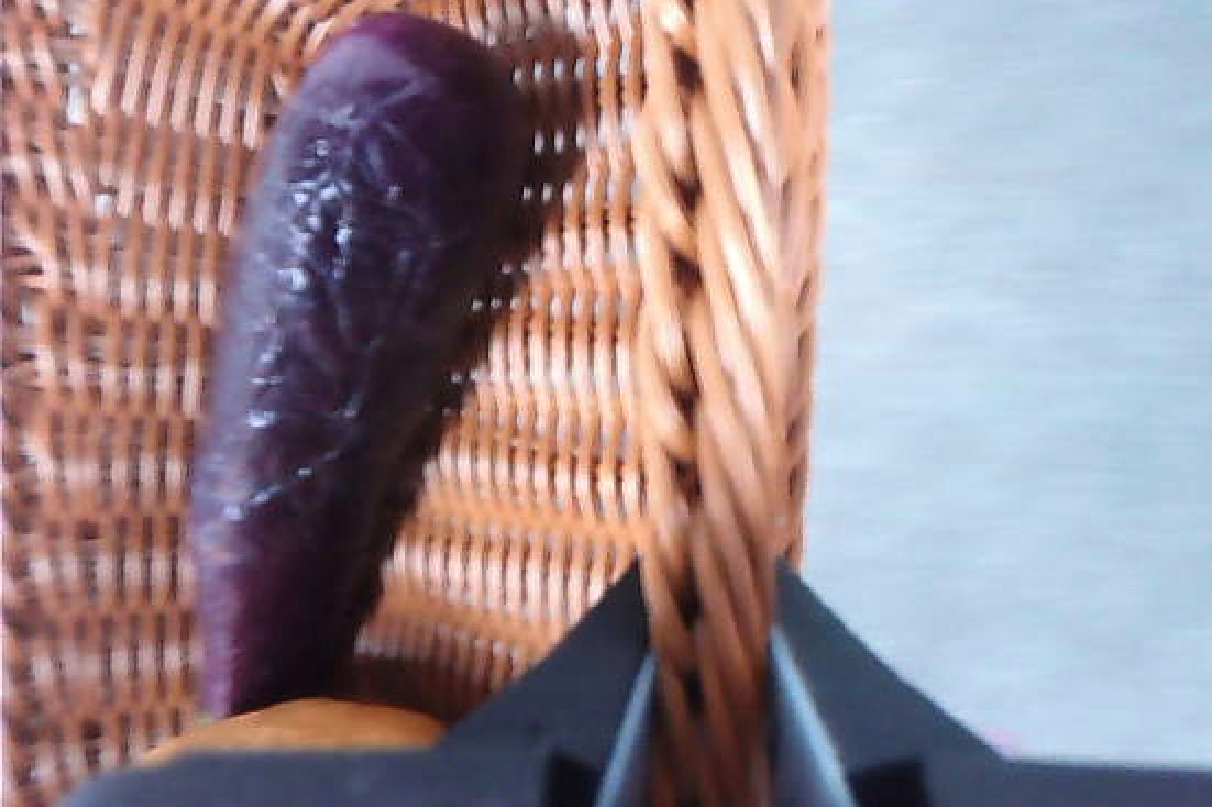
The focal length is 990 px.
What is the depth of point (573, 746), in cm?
7.9
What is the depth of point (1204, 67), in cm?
31.1
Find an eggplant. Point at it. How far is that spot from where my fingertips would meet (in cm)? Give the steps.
Where the fingertips would meet: at (720, 564), depth ≈ 13.4 cm
Eggplant: at (355, 330), depth ≈ 19.0 cm
Ahead = object depth - fingertip depth = 19.0 - 13.4 = 5.6 cm
Right of the fingertips ≈ -7.0 cm
Down from the fingertips ≈ -3.4 cm
Straight-line distance = √(ahead² + right² + down²) = √(5.6² + (-7.0)² + (-3.4)²) = 9.6 cm
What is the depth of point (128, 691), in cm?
23.1
